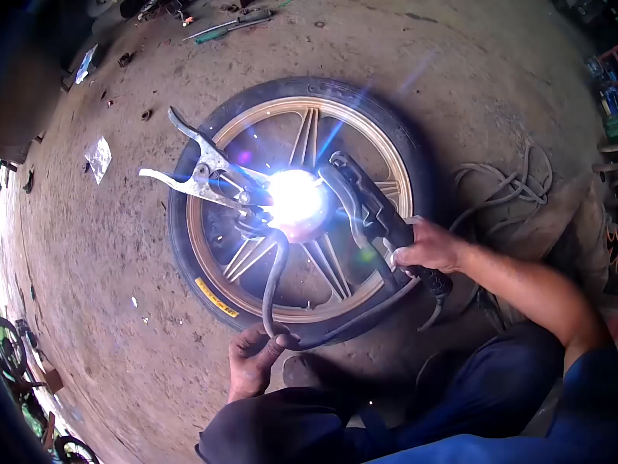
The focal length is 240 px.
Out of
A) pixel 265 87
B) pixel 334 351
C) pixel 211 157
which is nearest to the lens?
pixel 211 157

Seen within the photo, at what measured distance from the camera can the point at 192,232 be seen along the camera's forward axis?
47.3cm

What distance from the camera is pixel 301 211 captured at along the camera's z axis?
1.541 ft

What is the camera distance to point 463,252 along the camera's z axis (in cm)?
28.0

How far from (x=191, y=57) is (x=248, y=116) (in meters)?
0.411

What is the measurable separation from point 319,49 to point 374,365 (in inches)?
33.74

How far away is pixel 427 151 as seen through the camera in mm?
502

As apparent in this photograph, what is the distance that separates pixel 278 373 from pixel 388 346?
28.1cm

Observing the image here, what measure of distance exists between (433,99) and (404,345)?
66.2 cm

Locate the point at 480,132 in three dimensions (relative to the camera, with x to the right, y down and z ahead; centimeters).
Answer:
(48.8, -28.9, 51.0)

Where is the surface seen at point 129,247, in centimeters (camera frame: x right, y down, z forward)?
(-52.6, 4.7, 54.5)

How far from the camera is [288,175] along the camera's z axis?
1.541ft

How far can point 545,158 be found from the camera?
496mm

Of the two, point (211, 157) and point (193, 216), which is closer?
point (211, 157)

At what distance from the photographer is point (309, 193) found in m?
0.474

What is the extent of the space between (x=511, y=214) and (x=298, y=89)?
650 mm

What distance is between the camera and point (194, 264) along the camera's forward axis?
0.459 m

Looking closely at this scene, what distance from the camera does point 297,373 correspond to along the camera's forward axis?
482mm

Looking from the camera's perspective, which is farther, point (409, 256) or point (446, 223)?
point (446, 223)

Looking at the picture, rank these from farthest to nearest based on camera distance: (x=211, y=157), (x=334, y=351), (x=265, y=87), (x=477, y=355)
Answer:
(x=334, y=351), (x=265, y=87), (x=477, y=355), (x=211, y=157)

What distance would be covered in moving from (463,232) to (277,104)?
1.738 ft

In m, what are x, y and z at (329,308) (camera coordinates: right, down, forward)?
(0.039, 0.155, 0.463)

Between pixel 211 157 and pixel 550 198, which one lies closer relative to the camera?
pixel 211 157
